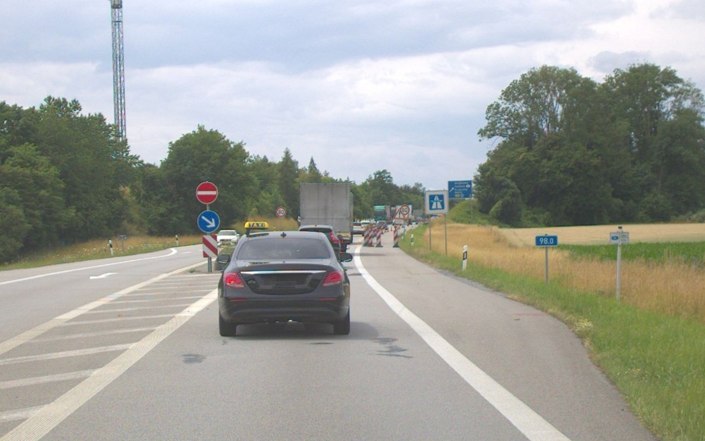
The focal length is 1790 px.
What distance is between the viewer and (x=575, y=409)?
1487 cm

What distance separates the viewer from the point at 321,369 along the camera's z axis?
19030 millimetres

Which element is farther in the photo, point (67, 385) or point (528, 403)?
point (67, 385)

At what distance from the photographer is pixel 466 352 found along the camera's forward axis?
69.0 ft

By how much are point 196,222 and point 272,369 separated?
42.7 meters

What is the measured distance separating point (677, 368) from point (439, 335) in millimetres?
7496

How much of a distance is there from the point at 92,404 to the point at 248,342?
8.02 metres

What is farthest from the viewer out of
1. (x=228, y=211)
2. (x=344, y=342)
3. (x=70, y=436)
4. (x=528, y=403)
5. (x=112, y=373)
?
(x=228, y=211)

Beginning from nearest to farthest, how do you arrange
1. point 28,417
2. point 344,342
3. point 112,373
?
point 28,417
point 112,373
point 344,342

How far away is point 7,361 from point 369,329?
7157mm

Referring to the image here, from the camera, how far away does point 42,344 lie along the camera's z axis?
22.9m

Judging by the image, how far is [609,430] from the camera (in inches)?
528

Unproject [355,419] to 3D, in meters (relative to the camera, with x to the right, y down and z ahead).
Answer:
(0.03, 1.55, 14.04)

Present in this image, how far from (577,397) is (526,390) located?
2.24 ft

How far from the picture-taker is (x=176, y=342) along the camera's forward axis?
2280cm

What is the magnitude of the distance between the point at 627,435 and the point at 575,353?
315 inches

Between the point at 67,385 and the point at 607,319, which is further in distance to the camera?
the point at 607,319

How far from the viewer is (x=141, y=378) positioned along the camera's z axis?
17.6 meters

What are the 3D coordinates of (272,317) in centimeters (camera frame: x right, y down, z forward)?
(-105, 127, 2336)

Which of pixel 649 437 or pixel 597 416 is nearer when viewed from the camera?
pixel 649 437

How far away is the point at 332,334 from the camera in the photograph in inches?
965

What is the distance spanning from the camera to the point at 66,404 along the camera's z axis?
1504 cm

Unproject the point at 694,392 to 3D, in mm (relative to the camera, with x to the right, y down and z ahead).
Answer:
(2882, 1435, 15155)
